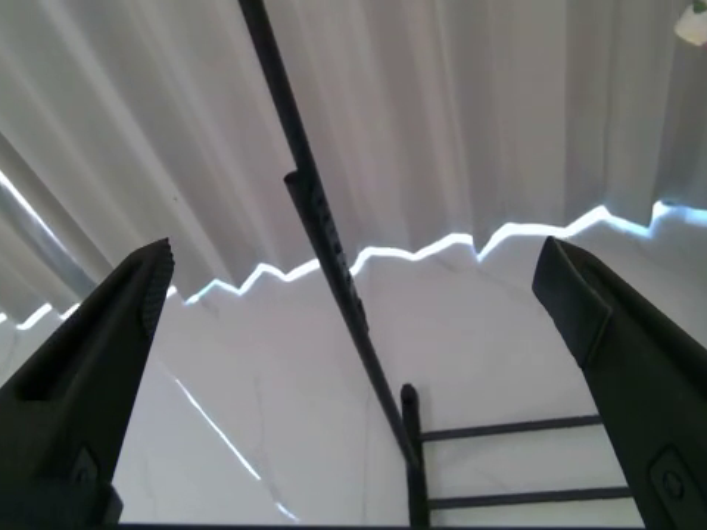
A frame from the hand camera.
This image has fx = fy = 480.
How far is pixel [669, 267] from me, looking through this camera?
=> The distance from the camera to pixel [669, 267] is 1222 mm.
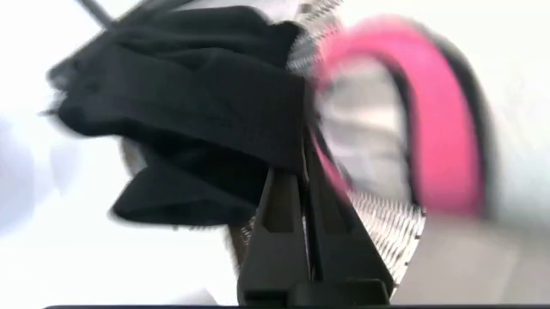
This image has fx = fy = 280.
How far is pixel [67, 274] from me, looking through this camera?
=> The distance from the camera to pixel [67, 274] is 535 mm.
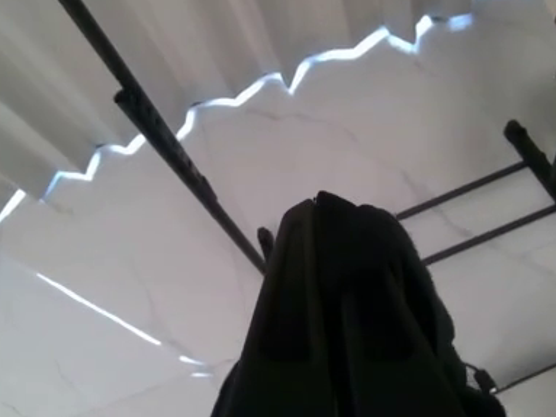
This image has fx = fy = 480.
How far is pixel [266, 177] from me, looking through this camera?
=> The distance from the camera to pixel [266, 177] is 1404 mm.
